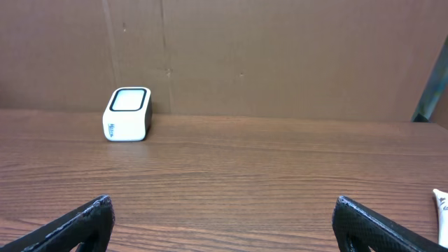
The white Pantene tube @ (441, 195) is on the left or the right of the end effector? right
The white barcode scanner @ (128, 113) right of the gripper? no
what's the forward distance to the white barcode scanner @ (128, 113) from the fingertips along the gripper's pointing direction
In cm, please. 38.0 centimeters
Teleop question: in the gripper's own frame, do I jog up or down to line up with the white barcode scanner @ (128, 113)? down
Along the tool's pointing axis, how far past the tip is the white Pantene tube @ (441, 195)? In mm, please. 194 millimeters
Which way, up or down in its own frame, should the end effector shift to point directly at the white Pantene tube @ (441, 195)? down
